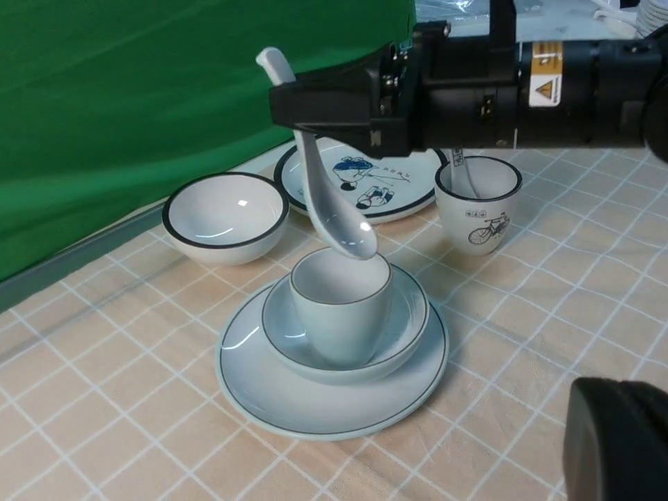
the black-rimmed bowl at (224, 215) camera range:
62.2 cm
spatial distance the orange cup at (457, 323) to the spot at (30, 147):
no orange cup in this image
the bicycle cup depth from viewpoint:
53.2 cm
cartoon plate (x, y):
(364, 185)
